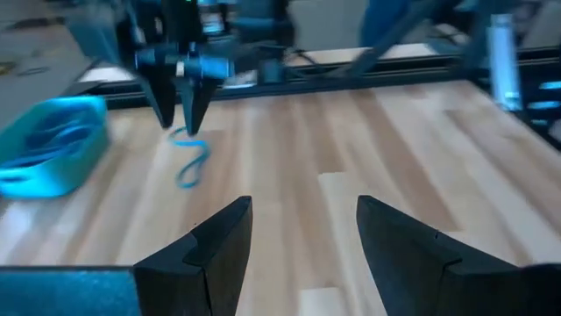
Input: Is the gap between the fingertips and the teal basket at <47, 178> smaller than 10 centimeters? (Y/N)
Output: N
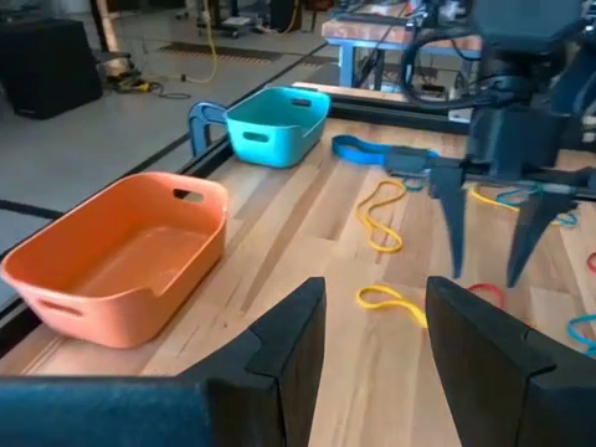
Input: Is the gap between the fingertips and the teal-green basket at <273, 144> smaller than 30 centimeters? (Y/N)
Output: N
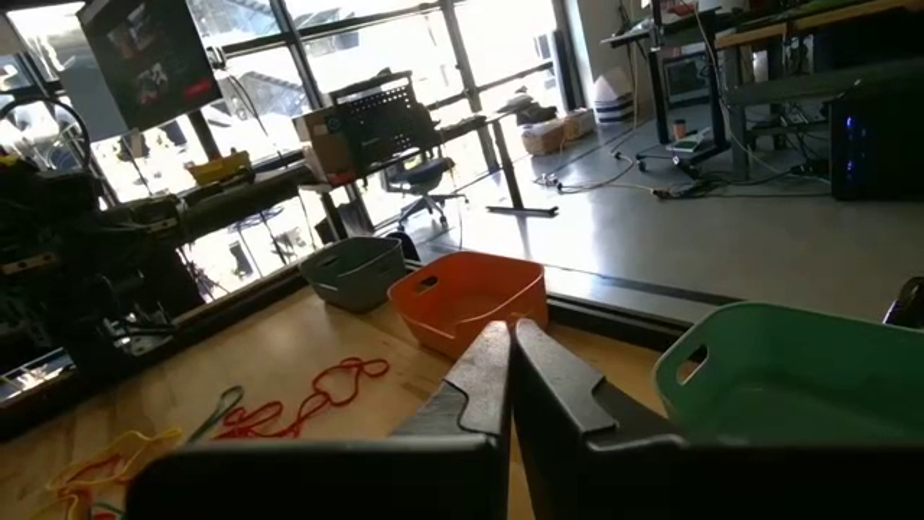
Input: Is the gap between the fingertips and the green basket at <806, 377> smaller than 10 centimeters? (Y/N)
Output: N
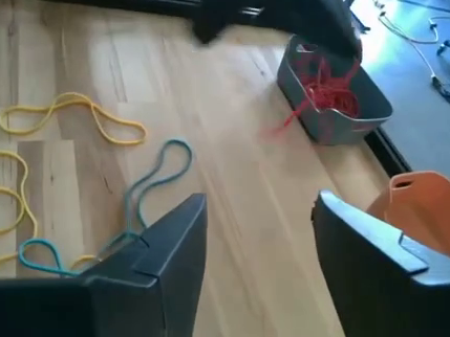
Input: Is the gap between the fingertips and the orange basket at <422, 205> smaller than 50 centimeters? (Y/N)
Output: Y
